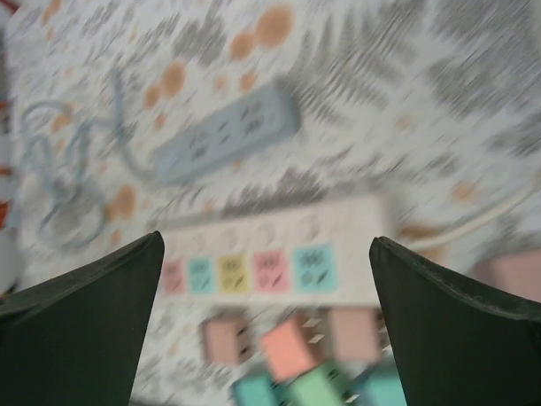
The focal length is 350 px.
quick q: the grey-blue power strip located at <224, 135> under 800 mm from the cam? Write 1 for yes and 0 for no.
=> 1
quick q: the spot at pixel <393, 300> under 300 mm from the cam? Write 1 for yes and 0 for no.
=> 1
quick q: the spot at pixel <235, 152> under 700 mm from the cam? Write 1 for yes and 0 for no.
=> 1
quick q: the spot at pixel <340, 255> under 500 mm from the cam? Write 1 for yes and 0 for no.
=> 1
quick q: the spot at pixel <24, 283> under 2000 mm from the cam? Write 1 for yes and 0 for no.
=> 1
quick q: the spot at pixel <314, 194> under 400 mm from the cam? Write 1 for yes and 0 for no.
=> 1
